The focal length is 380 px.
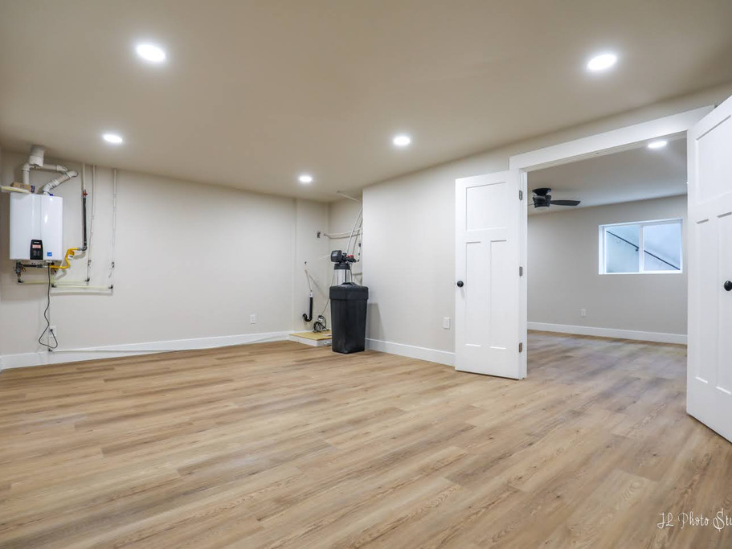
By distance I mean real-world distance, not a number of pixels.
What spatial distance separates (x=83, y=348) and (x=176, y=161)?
2.50 m

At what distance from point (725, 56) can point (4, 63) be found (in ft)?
15.0

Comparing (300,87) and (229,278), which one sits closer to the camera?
(300,87)

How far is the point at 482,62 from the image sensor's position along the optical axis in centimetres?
245

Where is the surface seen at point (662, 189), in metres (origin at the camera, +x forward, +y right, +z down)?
(5.77, 4.50, -1.29)

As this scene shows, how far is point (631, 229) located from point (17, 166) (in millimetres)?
9095

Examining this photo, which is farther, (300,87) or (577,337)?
(577,337)

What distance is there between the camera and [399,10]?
77.6 inches

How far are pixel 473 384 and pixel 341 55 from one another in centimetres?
290

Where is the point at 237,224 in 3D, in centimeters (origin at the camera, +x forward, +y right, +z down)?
(580, -198, -77)

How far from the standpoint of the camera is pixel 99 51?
2.30 meters

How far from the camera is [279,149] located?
4.06 m

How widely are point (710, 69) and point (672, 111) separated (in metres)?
0.40

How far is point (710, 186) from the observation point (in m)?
2.46

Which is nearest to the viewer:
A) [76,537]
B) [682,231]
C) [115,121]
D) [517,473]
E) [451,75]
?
[76,537]

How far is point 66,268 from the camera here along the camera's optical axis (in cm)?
441

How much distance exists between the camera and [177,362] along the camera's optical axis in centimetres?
447

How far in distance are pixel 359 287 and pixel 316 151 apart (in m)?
1.88

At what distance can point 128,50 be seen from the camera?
2292 mm

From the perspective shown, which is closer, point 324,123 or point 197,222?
point 324,123

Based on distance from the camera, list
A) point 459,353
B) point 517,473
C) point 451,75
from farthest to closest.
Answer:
point 459,353 > point 451,75 > point 517,473

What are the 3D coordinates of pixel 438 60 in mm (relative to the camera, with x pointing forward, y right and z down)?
(2427, 462, -1369)

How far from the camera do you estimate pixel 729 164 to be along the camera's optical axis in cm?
224
